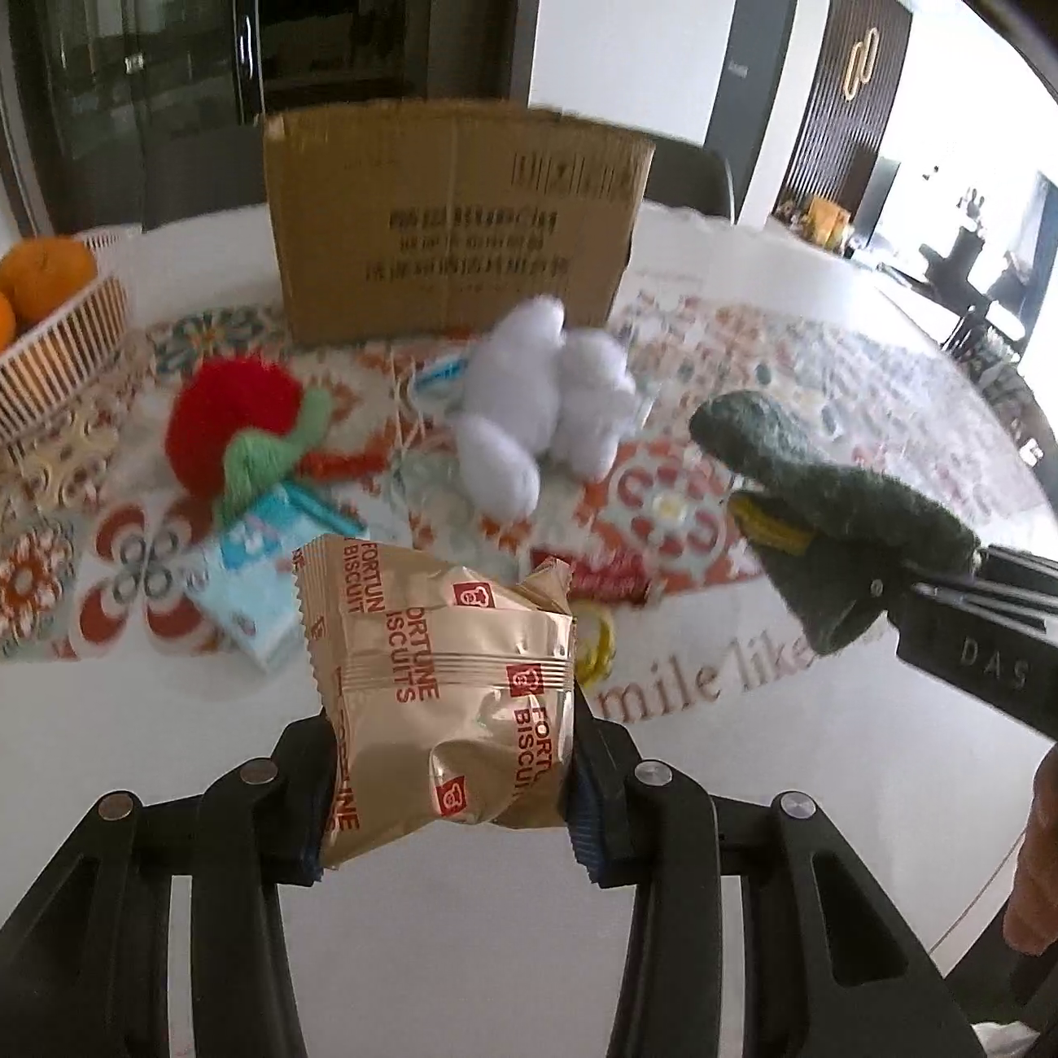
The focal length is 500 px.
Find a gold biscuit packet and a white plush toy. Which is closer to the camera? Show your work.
Gold biscuit packet: at (444, 670), depth ≈ 8.0 cm
White plush toy: at (544, 391), depth ≈ 22.9 cm
Comparison: 8.0 < 22.9
Closer to the camera: gold biscuit packet
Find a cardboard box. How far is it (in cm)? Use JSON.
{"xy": [413, 218], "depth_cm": 24.2}
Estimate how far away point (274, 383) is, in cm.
21.9
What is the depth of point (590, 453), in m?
0.243
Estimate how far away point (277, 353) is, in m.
0.311
